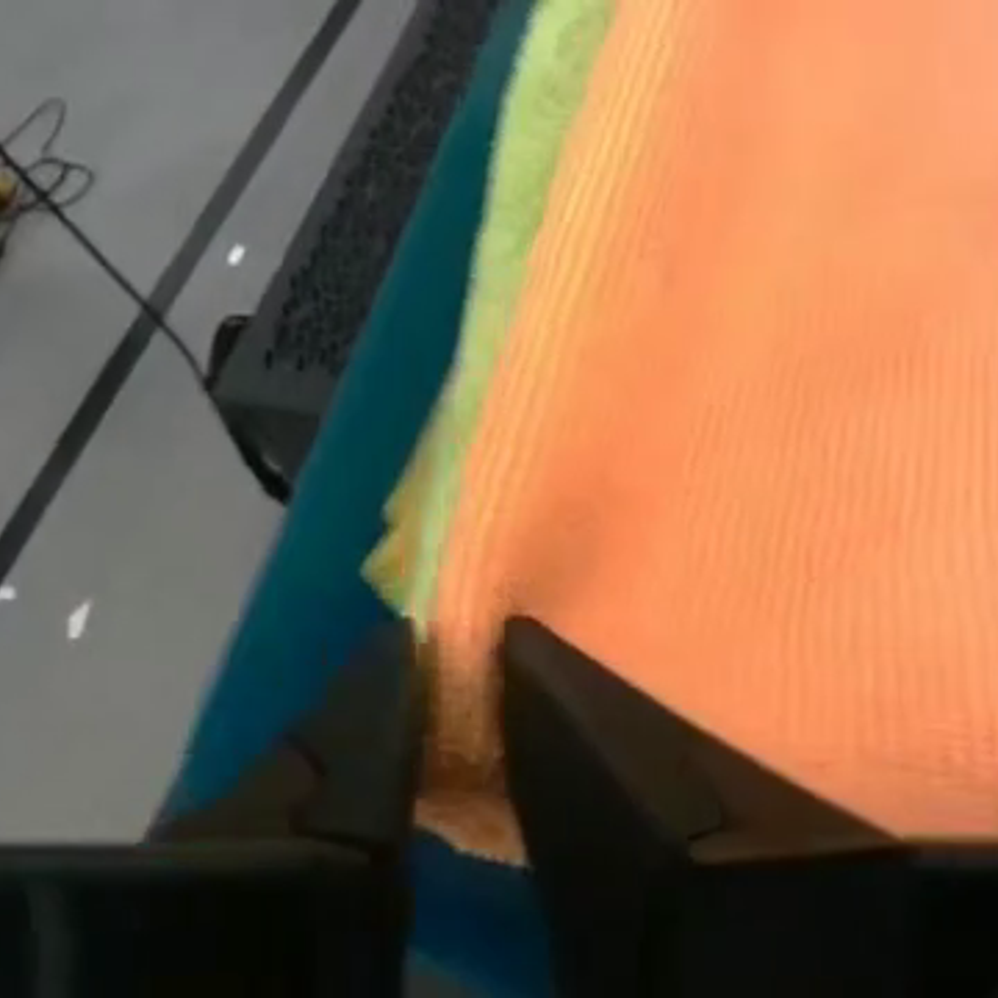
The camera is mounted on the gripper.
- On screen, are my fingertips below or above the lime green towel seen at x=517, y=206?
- below
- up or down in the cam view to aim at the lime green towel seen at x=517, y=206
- up
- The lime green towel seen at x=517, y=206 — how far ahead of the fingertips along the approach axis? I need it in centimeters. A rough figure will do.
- 5 centimetres
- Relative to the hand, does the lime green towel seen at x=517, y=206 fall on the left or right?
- right
